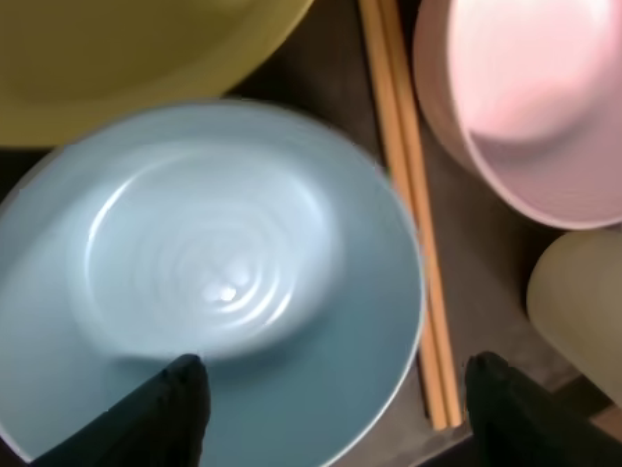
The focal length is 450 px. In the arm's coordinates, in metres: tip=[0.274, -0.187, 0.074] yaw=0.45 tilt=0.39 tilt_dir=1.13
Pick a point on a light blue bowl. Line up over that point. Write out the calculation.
Light blue bowl: pixel (193, 273)
Where the gripper would land: (266, 262)
Gap right in the picture ≈ -0.026 m
Gap up in the picture ≈ -0.002 m
Picture right, in the arm's axes = (cos(yaw), sin(yaw)) = (cos(0.45), sin(0.45)) = (0.900, 0.435)
Picture up, in the arm's axes = (-sin(yaw), cos(yaw)) = (-0.435, 0.900)
Move = gap right × picture right + gap up × picture up = -0.026 × (0.900, 0.435) + (-0.002) × (-0.435, 0.900) = (-0.023, -0.013) m
New position = tip + move = (0.274, -0.187) + (-0.023, -0.013) = (0.251, -0.200) m
Length of the move = √((-0.023)² + (-0.013)²) = 0.026 m
Lined up before the move (within 0.02 m)? 0.026 ≥ 0.02, so no
